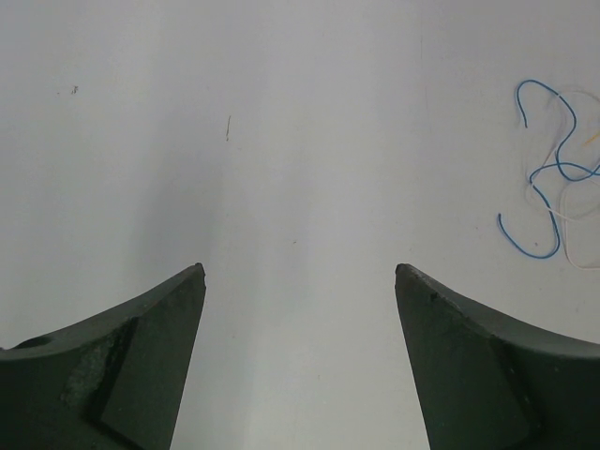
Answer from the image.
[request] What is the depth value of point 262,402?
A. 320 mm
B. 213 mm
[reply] A. 320 mm
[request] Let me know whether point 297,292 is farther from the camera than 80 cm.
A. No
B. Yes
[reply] A. No
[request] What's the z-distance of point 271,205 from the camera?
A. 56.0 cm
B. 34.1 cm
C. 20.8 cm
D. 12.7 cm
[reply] B. 34.1 cm
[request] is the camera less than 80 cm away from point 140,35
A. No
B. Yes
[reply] B. Yes
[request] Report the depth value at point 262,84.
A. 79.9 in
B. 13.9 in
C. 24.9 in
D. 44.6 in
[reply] B. 13.9 in
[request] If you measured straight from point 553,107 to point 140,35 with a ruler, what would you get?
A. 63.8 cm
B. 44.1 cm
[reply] B. 44.1 cm
